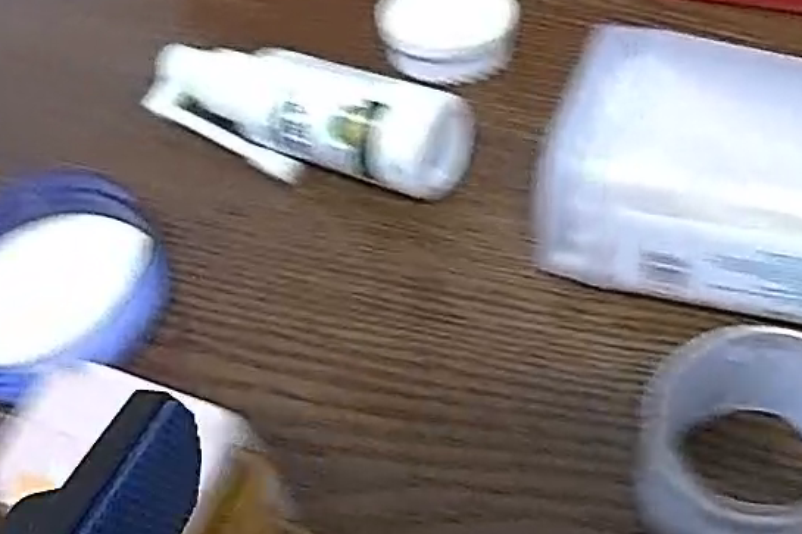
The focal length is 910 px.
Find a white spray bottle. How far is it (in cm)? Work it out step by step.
Pixel: (318, 121)
Endpoints: (299, 163), (326, 61)
Span in pixels = √((326 − 299)² + (163 − 61)²) = 106 px
Actual span ≈ 2.8 cm
Distance from the camera = focal length × actual span / span in pixels = 910 × 2.8 / 106 = 24.0 cm
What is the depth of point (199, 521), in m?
0.13
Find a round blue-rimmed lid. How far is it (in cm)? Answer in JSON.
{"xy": [46, 283], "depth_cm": 21.3}
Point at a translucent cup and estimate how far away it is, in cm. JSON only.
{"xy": [745, 474], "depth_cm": 17.2}
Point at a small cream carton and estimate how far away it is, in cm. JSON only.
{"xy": [230, 518], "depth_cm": 13.6}
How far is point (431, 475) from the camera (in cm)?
17.5
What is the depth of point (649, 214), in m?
0.19
